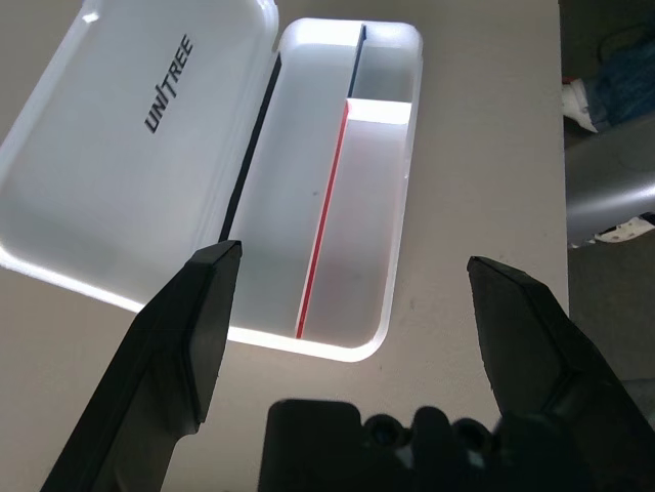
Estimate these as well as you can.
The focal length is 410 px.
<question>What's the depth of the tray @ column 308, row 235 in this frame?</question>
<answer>20.7 centimetres</answer>
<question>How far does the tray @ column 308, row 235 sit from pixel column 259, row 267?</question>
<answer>2.9 centimetres</answer>
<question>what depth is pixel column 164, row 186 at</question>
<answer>17.9 centimetres</answer>
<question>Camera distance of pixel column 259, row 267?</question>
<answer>20.0 centimetres</answer>
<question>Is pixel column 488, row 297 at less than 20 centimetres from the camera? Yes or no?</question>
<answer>yes</answer>
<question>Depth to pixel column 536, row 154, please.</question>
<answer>21.4 centimetres</answer>
